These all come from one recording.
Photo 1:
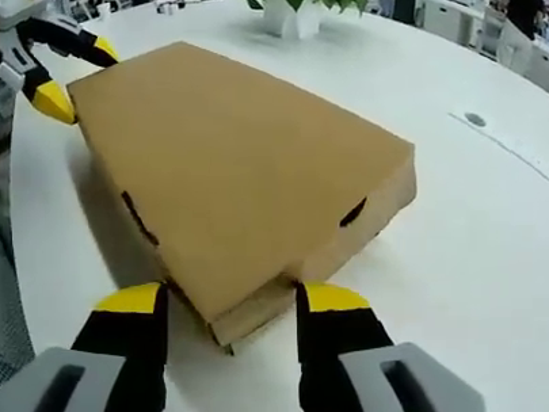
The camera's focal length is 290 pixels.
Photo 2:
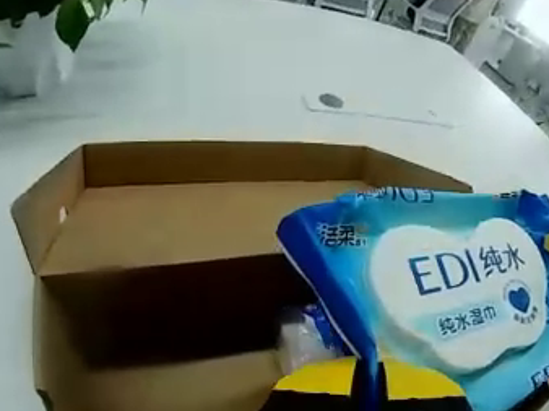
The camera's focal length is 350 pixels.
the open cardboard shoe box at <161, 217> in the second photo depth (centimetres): 24
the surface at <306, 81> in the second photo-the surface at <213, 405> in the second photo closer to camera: surface at <213, 405> in the second photo
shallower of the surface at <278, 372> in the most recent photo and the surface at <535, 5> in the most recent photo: surface at <278, 372> in the most recent photo
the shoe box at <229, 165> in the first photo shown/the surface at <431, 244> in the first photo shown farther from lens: surface at <431, 244> in the first photo shown
